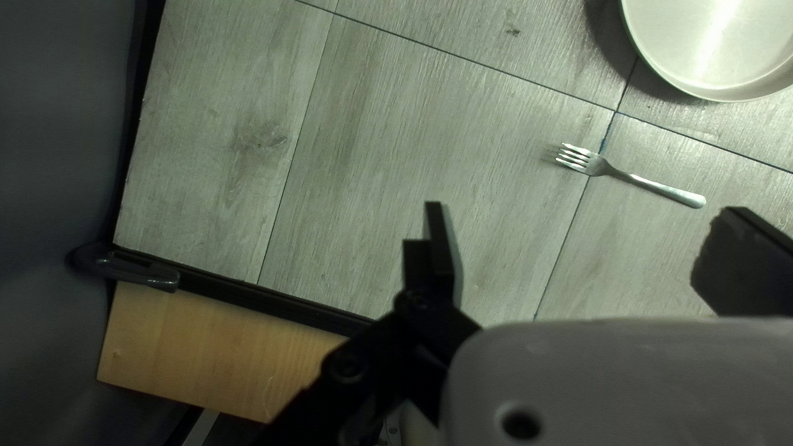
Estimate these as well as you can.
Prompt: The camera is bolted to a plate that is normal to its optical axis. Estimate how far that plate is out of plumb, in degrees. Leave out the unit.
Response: 79

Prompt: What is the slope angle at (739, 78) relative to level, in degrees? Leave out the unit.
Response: 2

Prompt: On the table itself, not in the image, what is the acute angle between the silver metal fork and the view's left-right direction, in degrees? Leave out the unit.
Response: 21

